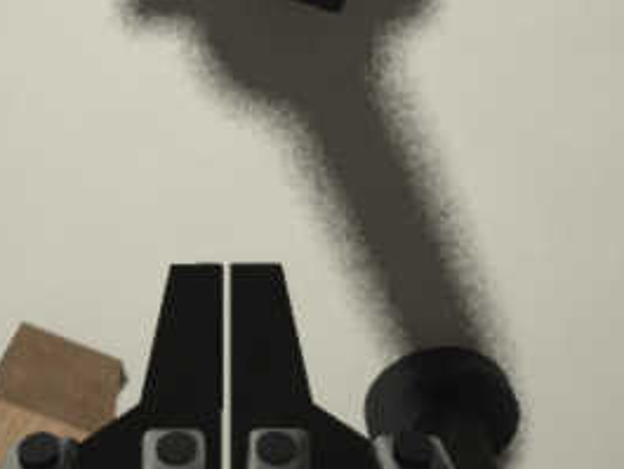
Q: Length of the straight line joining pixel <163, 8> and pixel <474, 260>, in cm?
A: My estimate is 22.4 cm.
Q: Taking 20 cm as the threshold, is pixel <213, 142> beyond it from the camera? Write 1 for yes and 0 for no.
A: 1
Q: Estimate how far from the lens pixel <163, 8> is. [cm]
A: The depth is 39.0 cm.
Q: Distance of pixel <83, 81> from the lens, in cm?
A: Looks like 40.5 cm.
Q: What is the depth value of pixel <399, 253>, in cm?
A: Looks like 48.5 cm.
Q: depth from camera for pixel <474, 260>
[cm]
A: That's 49.3 cm.
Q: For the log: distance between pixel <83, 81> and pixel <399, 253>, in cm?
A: Looks like 19.6 cm.
